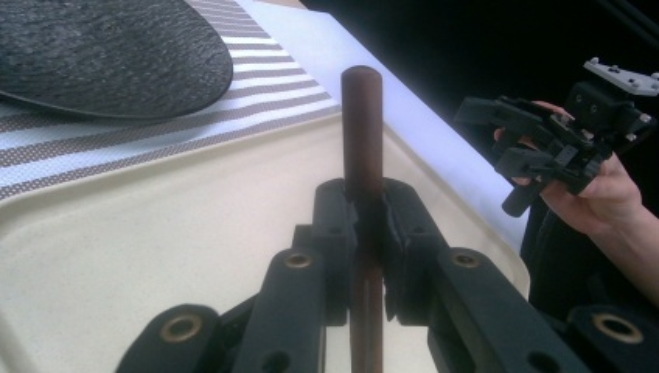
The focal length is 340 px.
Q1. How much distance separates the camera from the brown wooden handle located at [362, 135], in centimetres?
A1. 8.1 centimetres

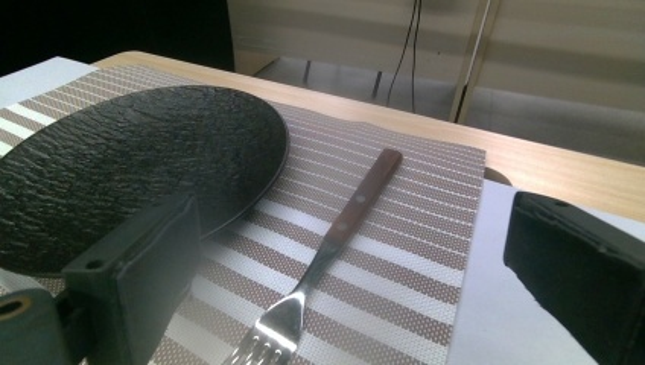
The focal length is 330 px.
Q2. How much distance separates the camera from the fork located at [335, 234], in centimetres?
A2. 19.9 centimetres

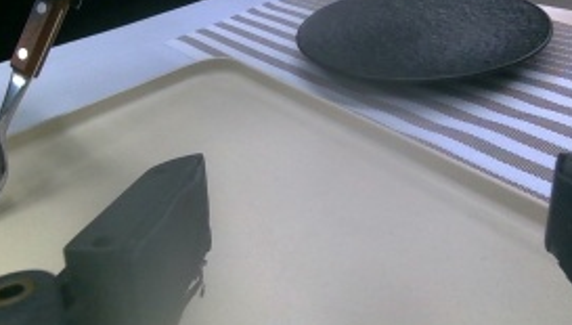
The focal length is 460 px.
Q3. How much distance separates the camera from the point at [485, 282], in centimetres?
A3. 18.5 centimetres

